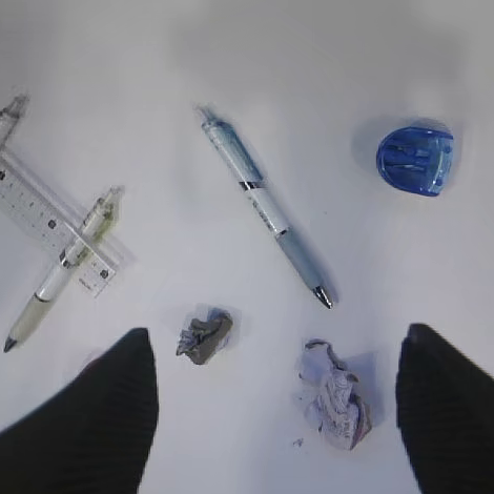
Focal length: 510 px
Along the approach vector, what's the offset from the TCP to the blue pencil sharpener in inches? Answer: 7.0 inches
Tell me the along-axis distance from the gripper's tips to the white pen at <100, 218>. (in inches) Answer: 8.7 inches
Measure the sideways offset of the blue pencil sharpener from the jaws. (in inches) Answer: right: 3.2 inches
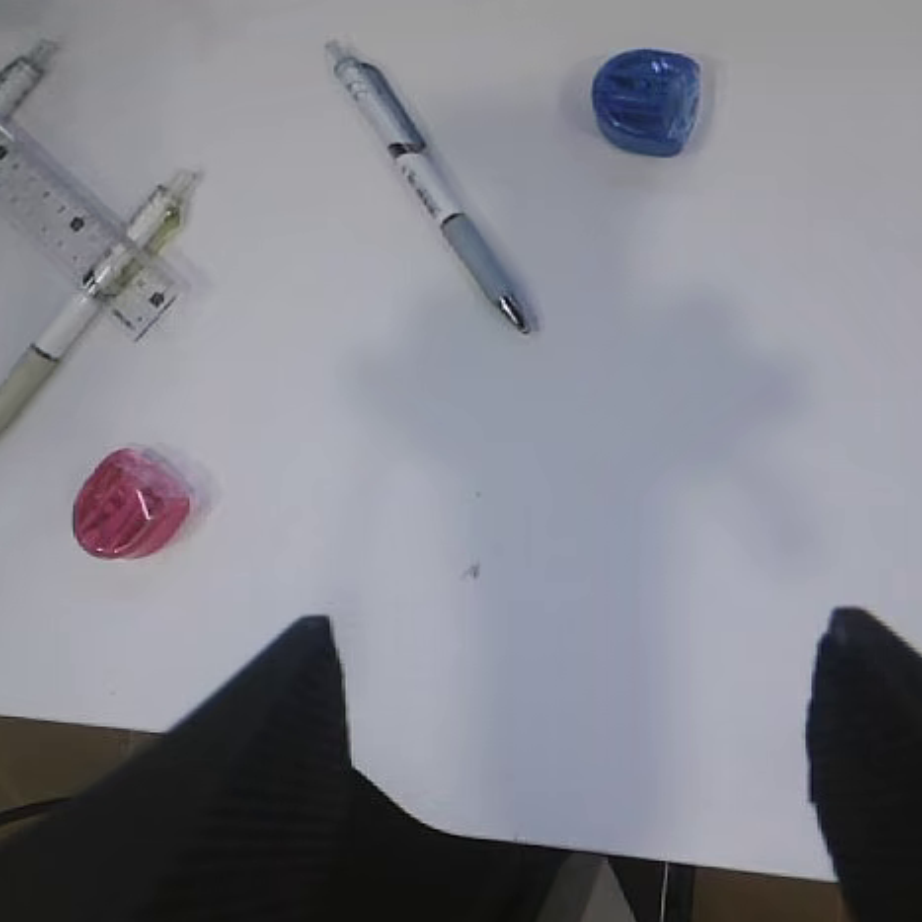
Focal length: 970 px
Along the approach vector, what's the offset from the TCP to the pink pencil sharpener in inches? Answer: 9.4 inches
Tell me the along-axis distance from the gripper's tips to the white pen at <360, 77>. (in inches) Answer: 12.8 inches
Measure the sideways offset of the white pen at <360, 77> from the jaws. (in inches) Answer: left: 3.1 inches
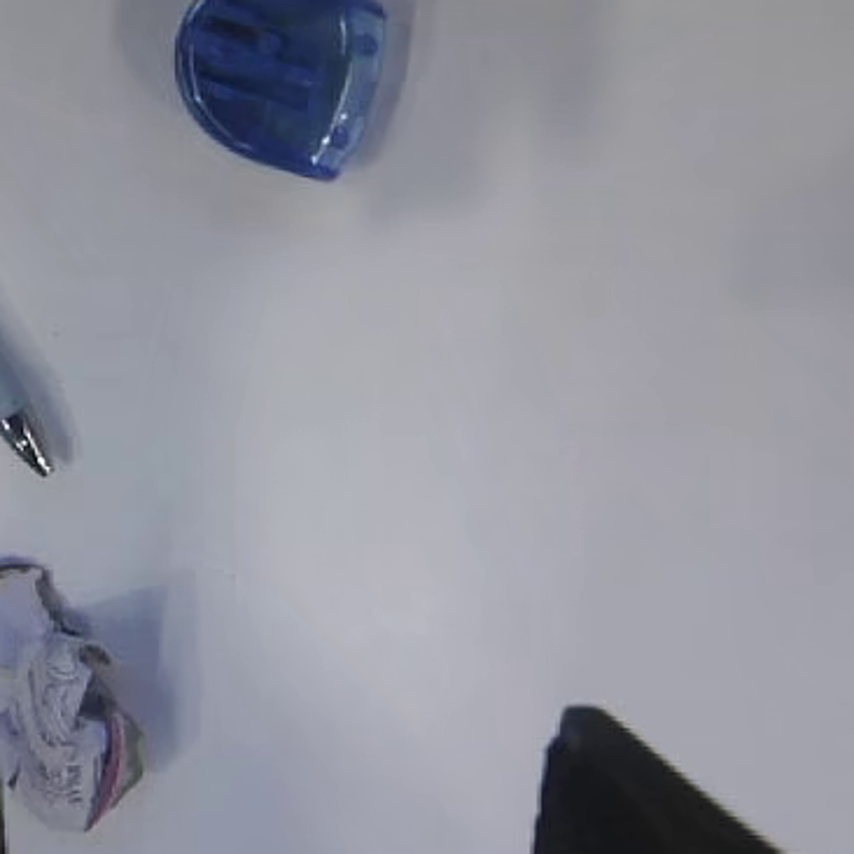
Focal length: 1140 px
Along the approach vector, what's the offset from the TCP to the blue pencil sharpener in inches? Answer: 5.8 inches
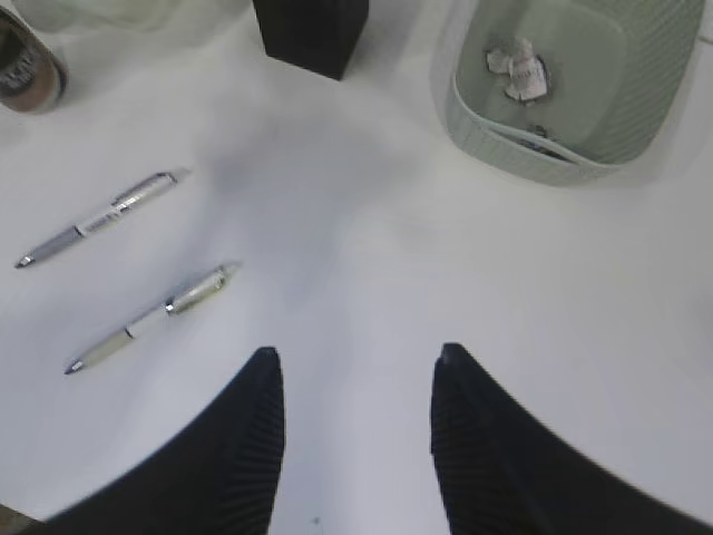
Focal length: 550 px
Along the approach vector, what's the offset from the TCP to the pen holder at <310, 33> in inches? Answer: 14.0 inches
